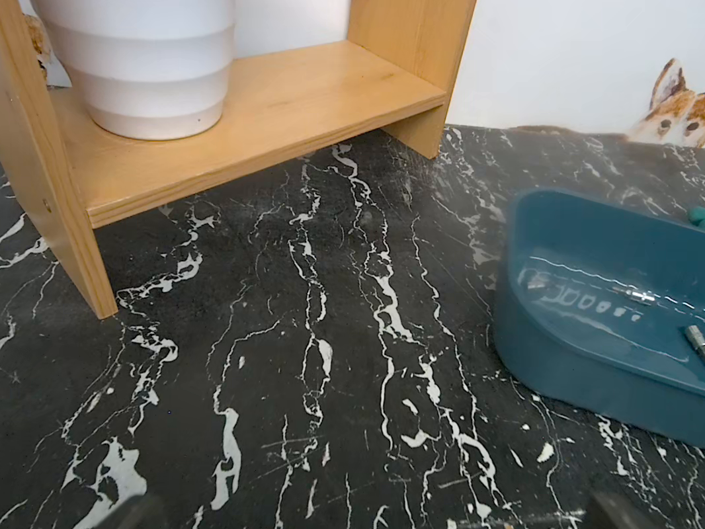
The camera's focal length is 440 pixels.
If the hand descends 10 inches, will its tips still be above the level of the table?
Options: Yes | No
No

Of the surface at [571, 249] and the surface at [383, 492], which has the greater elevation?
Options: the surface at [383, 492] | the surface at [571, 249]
the surface at [571, 249]

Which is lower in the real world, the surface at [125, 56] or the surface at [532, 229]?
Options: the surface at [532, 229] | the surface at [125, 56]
the surface at [532, 229]

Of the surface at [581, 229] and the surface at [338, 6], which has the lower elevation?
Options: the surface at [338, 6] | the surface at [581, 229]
the surface at [581, 229]

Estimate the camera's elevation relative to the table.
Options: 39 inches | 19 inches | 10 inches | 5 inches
10 inches

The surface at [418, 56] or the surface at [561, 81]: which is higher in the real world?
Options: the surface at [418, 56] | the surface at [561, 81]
the surface at [418, 56]

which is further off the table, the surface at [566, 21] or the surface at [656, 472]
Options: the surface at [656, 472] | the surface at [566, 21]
the surface at [566, 21]

